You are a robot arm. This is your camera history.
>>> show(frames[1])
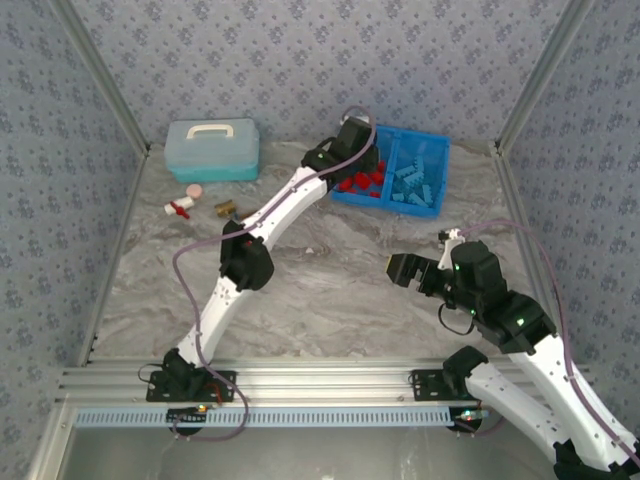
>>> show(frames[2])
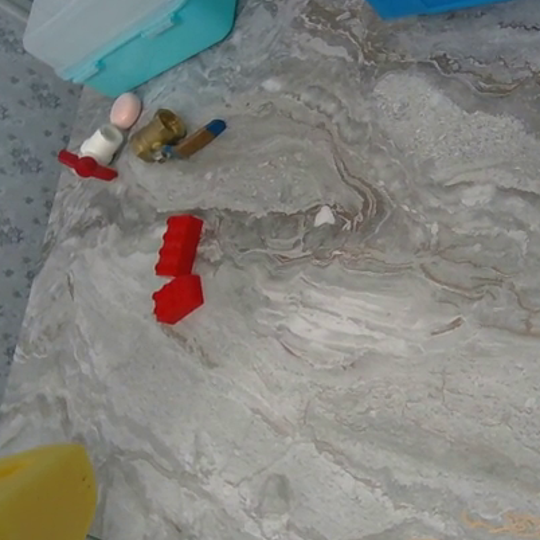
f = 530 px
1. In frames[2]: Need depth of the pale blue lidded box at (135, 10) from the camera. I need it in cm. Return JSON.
{"value_cm": 57.2}
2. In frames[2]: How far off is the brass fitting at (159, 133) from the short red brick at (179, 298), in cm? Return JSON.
{"value_cm": 20.5}
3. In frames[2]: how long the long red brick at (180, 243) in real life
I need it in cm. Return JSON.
{"value_cm": 6.4}
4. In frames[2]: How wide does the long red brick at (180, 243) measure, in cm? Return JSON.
{"value_cm": 3.5}
